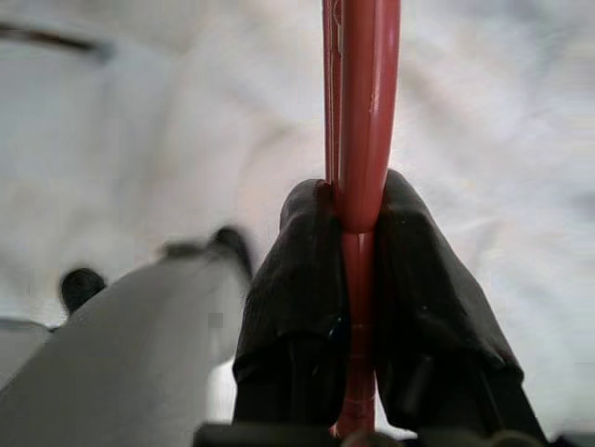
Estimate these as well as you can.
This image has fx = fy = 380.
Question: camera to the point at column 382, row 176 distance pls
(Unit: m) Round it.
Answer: 0.07 metres.

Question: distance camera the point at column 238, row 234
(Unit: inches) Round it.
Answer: 24 inches.

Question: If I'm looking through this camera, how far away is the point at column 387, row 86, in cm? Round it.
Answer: 6 centimetres.

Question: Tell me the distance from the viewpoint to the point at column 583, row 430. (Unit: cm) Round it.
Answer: 73 centimetres.

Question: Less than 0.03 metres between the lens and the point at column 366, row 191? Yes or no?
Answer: No.

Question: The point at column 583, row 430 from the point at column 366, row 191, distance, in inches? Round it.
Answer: 38 inches.

